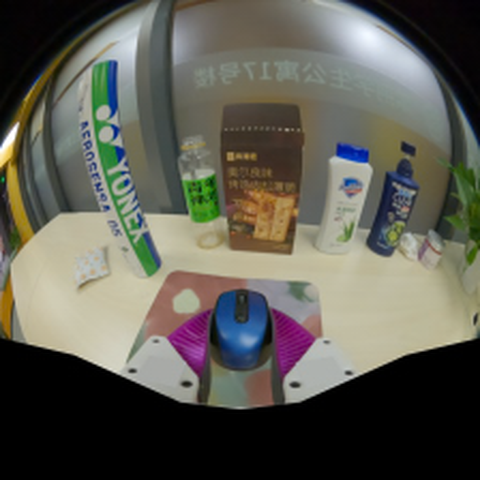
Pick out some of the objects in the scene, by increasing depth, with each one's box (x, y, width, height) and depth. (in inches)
brown snack box: [221, 103, 83, 152]; 9.0 in
white bottle: [315, 144, 58, 109]; 9.3 in
clear plastic bottle: [178, 135, 47, 114]; 10.7 in
mouse pad: [129, 272, 192, 135]; 11.0 in
small white packet: [75, 246, 34, 41]; 12.1 in

